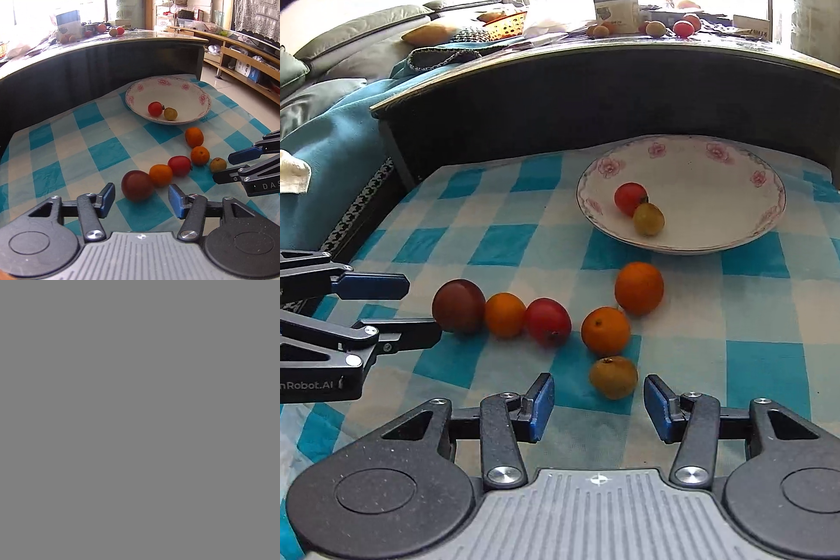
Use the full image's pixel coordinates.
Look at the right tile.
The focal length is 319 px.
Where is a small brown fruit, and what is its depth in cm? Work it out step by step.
Pixel: (613, 377)
Edge pixels: (590, 382), (638, 373)
Apparent size = sqrt((638 - 590)^2 + (382 - 373)^2) = 49 px
Actual size: about 2.7 cm
Depth = focal length * actual size / apparent size = 319 * 2.7 / 49 = 17.6 cm
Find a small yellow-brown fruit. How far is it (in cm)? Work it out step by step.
Pixel: (648, 218)
Edge pixels: (636, 208), (659, 232)
Apparent size = sqrt((659 - 636)^2 + (232 - 208)^2) = 33 px
Actual size: about 2.6 cm
Depth = focal length * actual size / apparent size = 319 * 2.6 / 33 = 25.1 cm
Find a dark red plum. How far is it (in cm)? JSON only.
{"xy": [458, 306], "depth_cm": 21.0}
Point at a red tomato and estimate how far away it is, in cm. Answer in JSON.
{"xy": [630, 197], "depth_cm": 25.6}
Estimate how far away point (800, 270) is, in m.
0.217
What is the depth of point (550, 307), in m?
0.206
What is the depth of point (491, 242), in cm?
29.4
